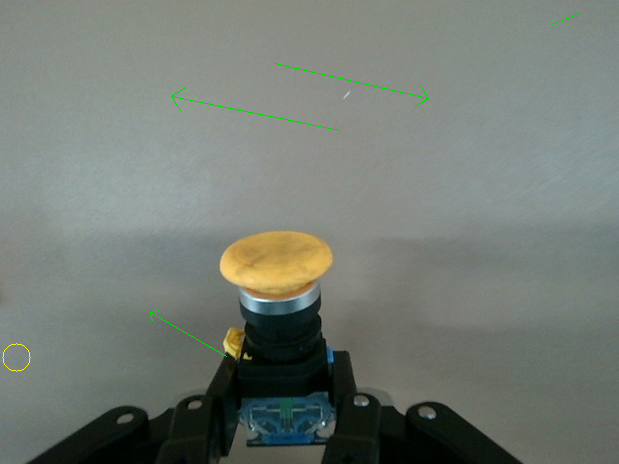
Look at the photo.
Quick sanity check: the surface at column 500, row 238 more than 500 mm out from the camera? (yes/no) No
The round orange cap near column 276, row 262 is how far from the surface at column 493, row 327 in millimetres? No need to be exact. 162
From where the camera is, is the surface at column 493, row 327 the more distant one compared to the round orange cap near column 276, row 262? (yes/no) Yes
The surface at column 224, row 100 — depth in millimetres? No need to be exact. 234
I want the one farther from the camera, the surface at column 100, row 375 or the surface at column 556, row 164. surface at column 100, row 375
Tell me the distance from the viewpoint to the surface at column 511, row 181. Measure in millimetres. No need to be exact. 215
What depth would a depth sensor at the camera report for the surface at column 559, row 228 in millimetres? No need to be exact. 212
